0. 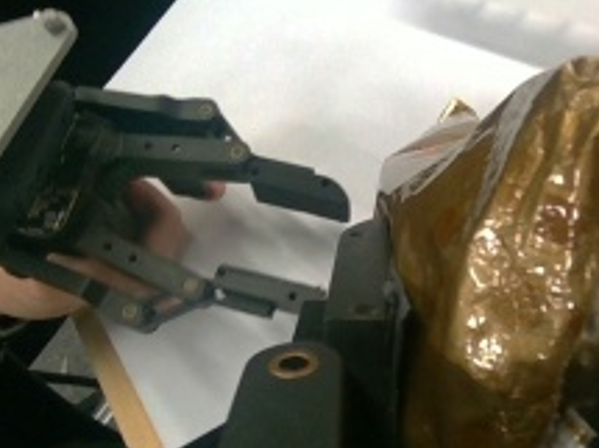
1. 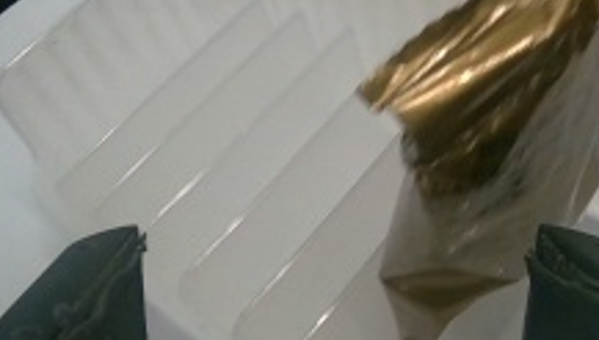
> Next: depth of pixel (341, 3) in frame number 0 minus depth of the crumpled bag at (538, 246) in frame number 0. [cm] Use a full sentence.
From the viewpoint, pixel (341, 3) in frame number 0 is farther than the crumpled bag at (538, 246) in frame number 0 by approximately 27.9 cm.
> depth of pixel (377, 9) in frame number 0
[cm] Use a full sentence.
The estimated depth of pixel (377, 9) in frame number 0 from the camera is 32.0 cm.
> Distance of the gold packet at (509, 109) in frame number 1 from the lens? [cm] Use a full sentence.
The distance between the lens and the gold packet at (509, 109) in frame number 1 is 8.2 cm.
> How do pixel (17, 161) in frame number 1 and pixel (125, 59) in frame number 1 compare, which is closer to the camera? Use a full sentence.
Weighing pixel (17, 161) in frame number 1 against pixel (125, 59) in frame number 1 for camera distance, the nearer is pixel (125, 59) in frame number 1.
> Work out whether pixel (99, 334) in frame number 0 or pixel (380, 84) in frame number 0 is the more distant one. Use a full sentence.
Of the two, pixel (99, 334) in frame number 0 and pixel (380, 84) in frame number 0, the farther is pixel (99, 334) in frame number 0.
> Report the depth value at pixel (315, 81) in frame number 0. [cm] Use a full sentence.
Looking through the camera, pixel (315, 81) in frame number 0 is about 32.6 cm away.
